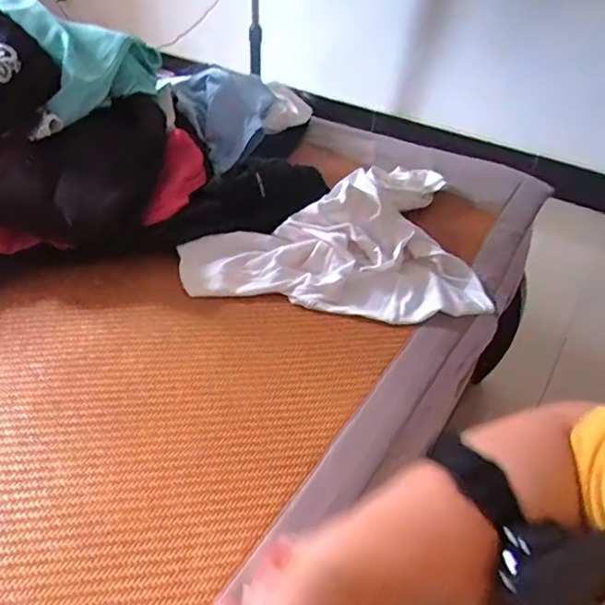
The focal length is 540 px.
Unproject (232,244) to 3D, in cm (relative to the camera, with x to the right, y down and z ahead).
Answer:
(-8.8, -7.3, 68.6)

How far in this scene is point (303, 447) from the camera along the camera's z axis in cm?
49.5

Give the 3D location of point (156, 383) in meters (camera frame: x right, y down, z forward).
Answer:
(-0.146, 0.080, 0.540)

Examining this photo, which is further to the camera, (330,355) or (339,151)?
(339,151)

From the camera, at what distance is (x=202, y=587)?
39.9 centimetres

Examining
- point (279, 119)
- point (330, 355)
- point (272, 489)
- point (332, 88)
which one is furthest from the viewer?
point (332, 88)

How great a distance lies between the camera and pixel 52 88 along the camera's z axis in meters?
0.70

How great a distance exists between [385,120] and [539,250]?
3.734 ft

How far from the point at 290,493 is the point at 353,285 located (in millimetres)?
266

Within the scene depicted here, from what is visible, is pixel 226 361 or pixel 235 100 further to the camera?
pixel 235 100

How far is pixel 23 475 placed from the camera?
1.507 ft

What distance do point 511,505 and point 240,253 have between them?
46.1 centimetres

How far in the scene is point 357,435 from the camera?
536mm

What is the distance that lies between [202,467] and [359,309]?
25.5 cm

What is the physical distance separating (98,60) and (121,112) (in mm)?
81

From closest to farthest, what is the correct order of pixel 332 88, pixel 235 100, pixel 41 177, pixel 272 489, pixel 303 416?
pixel 272 489
pixel 303 416
pixel 41 177
pixel 235 100
pixel 332 88

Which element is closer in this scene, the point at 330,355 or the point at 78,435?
the point at 78,435

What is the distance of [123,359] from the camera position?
0.56 metres

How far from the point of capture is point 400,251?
69.2cm

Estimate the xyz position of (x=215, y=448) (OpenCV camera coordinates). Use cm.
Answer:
(-7.8, 13.1, 48.8)

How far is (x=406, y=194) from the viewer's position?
767 mm

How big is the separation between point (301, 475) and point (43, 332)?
1.049 feet

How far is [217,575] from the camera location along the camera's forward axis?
1.332ft
